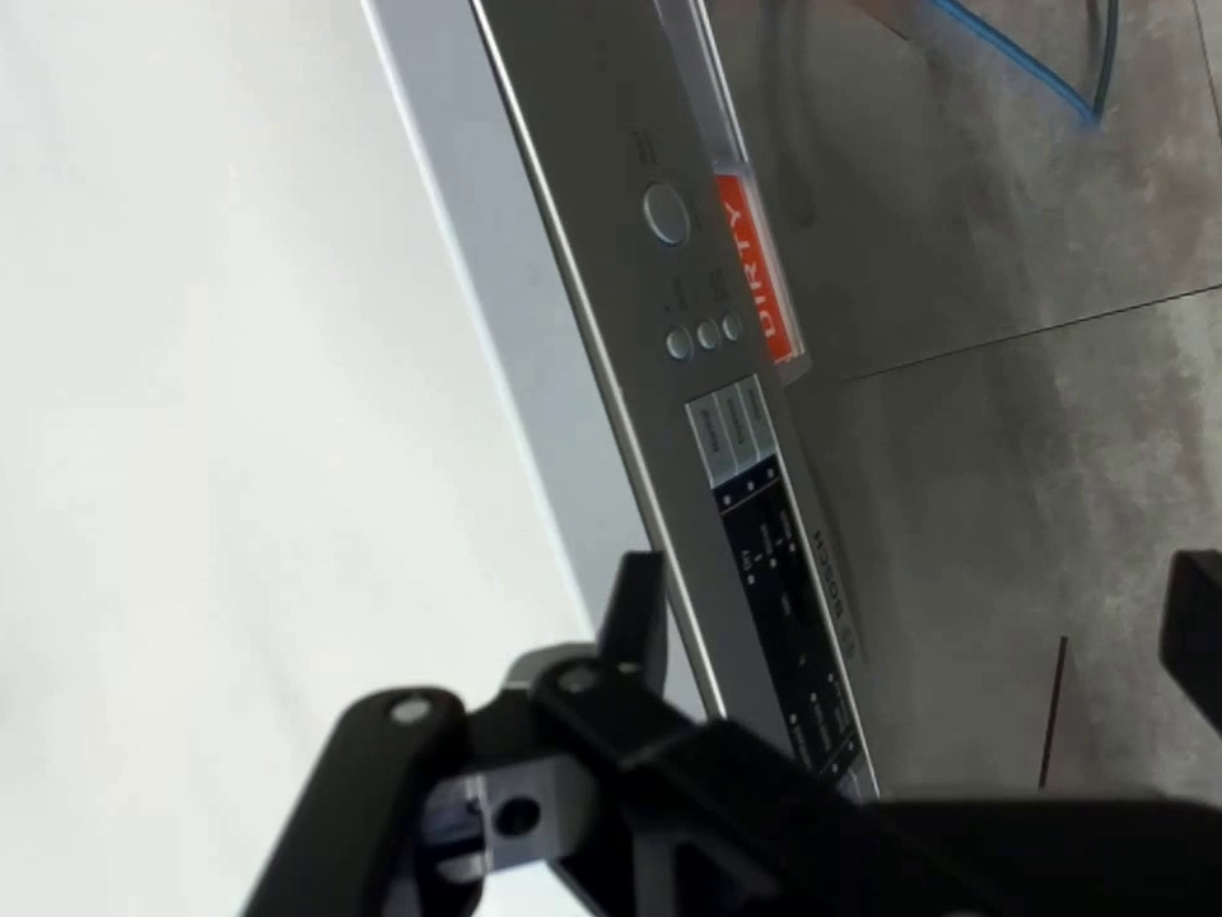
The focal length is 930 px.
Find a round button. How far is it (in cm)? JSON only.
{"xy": [665, 213], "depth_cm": 30.3}
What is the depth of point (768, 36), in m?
0.990
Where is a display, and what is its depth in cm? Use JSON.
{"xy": [791, 599], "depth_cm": 33.2}
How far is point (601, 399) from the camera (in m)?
0.269
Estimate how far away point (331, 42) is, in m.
0.223
